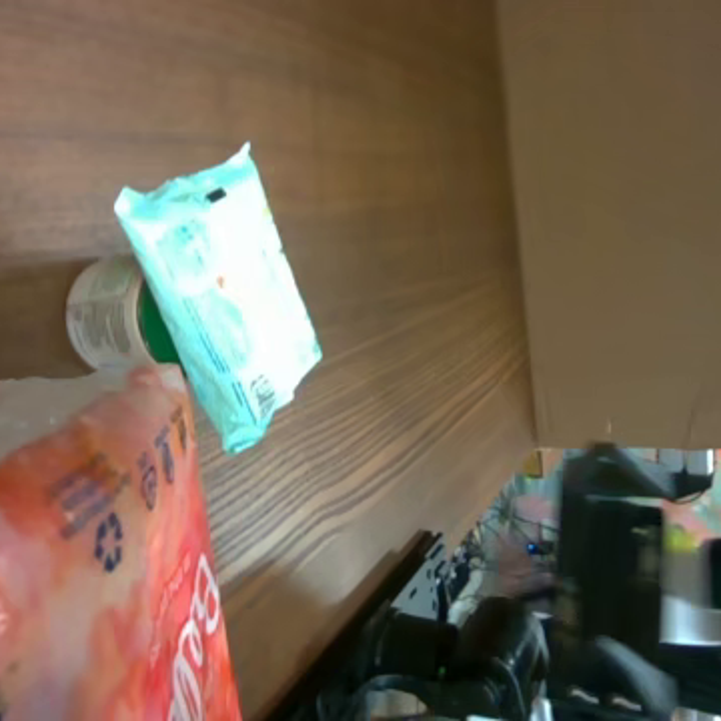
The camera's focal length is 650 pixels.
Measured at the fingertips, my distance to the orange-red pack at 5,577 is 5.8 cm.
